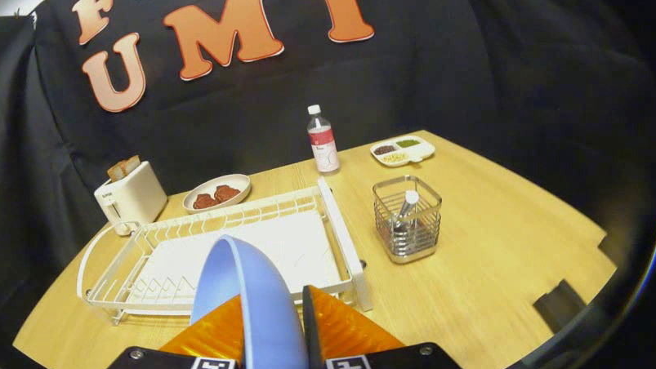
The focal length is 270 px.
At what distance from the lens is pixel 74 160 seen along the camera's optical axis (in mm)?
700

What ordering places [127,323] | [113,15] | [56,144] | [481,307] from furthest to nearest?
1. [56,144]
2. [113,15]
3. [127,323]
4. [481,307]

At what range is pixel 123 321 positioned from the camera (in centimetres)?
28.0

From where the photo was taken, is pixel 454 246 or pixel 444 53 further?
pixel 444 53

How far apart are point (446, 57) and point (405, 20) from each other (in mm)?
200

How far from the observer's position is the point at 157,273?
384mm

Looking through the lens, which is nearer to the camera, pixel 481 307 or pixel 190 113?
pixel 481 307

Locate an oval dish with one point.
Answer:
(216,193)

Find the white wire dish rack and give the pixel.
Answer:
[207,243]

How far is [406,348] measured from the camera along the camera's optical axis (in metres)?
0.075

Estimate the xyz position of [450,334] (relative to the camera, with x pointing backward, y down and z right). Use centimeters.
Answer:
(-22.2, 18.1, 14.2)

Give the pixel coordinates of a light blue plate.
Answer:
[256,333]

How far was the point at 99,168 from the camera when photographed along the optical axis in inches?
30.08

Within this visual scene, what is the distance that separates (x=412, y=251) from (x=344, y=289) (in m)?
0.132

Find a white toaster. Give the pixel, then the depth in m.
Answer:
[130,194], 0.521 m

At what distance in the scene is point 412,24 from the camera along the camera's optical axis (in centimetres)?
72.7

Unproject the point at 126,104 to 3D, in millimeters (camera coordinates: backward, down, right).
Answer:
(-705, -331, -695)

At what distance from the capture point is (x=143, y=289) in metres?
0.345

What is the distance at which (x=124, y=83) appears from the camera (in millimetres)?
669

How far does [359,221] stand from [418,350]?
406 mm

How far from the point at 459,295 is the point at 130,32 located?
1.161 m

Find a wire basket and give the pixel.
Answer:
(407, 223)

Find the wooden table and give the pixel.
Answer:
(484,274)
